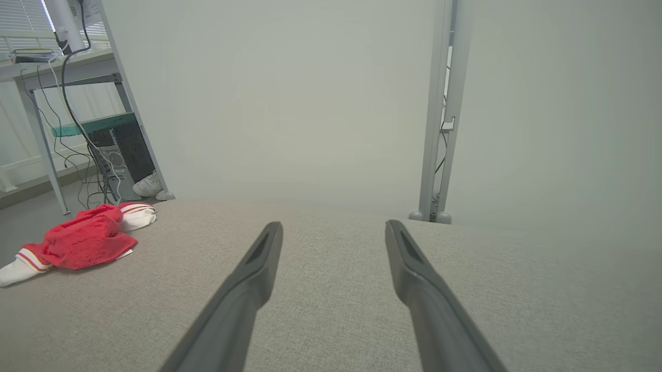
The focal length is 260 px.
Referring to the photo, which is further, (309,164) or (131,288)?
(309,164)

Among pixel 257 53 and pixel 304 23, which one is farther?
pixel 257 53

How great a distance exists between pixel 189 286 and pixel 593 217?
0.854m

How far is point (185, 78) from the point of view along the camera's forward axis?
764mm

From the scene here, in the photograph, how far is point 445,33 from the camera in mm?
534

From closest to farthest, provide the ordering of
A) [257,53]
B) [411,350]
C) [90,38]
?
[411,350] → [257,53] → [90,38]

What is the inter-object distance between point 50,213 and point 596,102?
2616 mm

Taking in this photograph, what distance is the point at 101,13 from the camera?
2.426ft

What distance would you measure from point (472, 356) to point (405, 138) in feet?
2.143

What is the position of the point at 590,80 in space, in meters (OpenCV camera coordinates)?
(0.517, -0.253, 0.481)

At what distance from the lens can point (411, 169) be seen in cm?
68.5

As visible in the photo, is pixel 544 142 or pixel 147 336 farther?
pixel 544 142

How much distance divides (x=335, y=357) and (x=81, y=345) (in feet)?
0.903

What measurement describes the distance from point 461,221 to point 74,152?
3.127 metres

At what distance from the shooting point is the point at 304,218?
0.482 meters

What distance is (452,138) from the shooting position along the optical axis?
0.625 m

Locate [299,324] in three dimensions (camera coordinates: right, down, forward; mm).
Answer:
(-33, 121, 261)

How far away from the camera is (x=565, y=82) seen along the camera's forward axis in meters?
0.498

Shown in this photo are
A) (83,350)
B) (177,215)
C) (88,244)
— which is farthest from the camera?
(177,215)

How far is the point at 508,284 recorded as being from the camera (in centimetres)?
29.3

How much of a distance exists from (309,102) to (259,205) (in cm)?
32.6

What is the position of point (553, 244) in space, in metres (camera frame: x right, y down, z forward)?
(0.329, 0.056, 0.368)

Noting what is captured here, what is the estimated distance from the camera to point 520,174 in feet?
1.988
